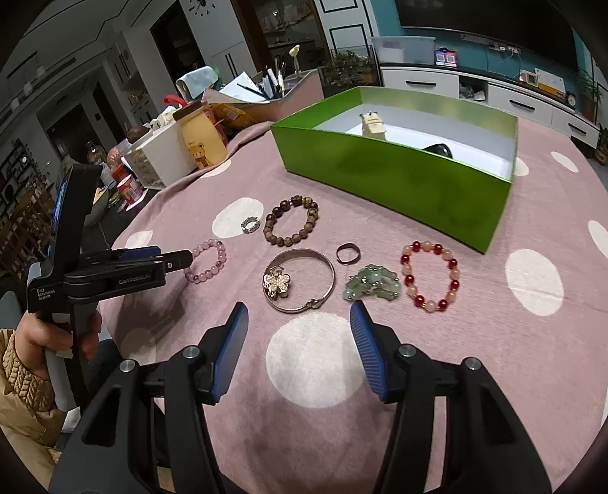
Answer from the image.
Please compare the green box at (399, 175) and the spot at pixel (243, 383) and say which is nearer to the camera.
The spot at pixel (243, 383).
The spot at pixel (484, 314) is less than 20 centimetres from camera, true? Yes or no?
Yes.
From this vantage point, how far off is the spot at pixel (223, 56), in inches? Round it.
80 inches.
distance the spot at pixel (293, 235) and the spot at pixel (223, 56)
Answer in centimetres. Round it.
309 centimetres.
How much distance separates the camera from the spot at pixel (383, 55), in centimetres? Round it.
123 centimetres.
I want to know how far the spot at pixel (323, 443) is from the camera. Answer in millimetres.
105 millimetres.
